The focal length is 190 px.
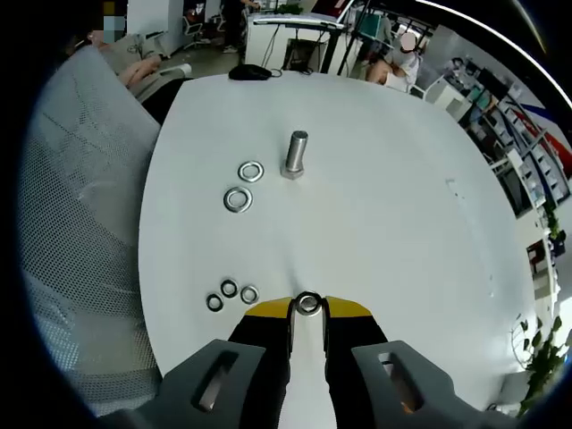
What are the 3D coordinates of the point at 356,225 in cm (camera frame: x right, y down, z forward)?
(7.4, 1.4, 24.2)

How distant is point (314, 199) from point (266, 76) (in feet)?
1.217

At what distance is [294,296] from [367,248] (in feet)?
0.363

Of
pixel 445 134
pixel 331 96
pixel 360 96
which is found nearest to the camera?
pixel 331 96

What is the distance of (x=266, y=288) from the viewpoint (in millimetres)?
187

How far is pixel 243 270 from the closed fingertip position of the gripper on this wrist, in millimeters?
96

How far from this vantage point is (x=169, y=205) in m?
0.206

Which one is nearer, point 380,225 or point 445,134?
point 380,225

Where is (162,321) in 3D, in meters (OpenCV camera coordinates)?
(-0.152, 0.118, 0.143)

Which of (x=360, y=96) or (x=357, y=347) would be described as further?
(x=360, y=96)

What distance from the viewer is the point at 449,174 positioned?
14.31 inches

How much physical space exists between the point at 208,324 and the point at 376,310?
0.627 ft

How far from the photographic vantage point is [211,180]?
23.3 centimetres

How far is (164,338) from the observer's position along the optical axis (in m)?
0.135

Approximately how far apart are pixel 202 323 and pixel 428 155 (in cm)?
53.9

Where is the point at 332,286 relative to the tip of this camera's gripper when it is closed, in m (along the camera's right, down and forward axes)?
(0.025, 0.025, 0.072)

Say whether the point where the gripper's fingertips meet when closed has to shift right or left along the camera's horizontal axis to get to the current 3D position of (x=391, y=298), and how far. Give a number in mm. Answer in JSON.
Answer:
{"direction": "right", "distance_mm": 105}

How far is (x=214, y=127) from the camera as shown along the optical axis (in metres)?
0.283

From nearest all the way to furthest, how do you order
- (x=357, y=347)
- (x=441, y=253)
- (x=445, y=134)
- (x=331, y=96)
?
(x=357, y=347)
(x=441, y=253)
(x=331, y=96)
(x=445, y=134)

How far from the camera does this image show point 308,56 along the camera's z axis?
1.687 meters

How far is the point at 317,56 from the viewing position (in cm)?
148.6

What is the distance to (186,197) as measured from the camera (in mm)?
215

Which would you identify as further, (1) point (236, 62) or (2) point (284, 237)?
(1) point (236, 62)

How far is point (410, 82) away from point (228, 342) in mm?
2268

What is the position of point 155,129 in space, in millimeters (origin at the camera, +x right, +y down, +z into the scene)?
(-277, -165, 259)

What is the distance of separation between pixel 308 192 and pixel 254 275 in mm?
127

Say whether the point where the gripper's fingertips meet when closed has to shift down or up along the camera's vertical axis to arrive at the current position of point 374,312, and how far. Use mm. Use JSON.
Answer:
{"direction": "down", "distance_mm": 61}
